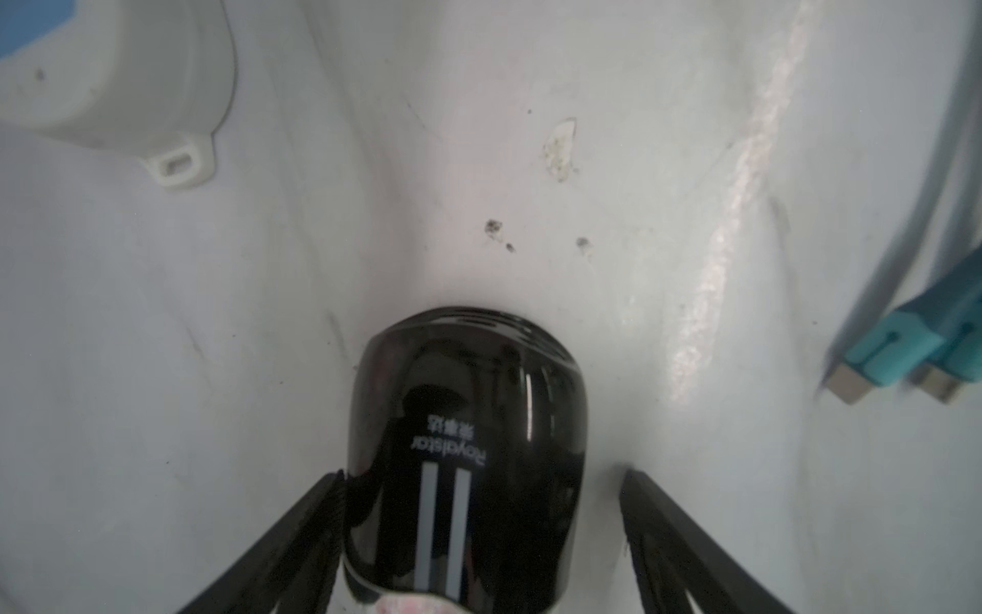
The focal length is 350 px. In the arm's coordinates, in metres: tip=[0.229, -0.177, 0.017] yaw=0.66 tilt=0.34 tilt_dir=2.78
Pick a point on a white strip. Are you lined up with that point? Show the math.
White strip: at (462, 482)
Where the gripper would land: (486, 494)
Offset right in the image ≈ -0.002 m
Offset up in the image ≈ 0.019 m
Image right, in the arm's axes = (cos(yaw), sin(yaw)) = (cos(0.66), sin(0.66)) = (0.790, 0.613)
Image up, in the arm's axes = (-sin(yaw), cos(yaw)) = (-0.613, 0.790)
Move = offset right × image right + offset up × image up = -0.002 × (0.790, 0.613) + 0.019 × (-0.613, 0.790) = (-0.013, 0.014) m
Target = tip + move = (0.229, -0.177) + (-0.013, 0.014) = (0.216, -0.163) m
Distance to move = √((-0.013)² + 0.014²) = 0.019 m
Lined up (within 0.02 m)? 0.019 < 0.02, so yes
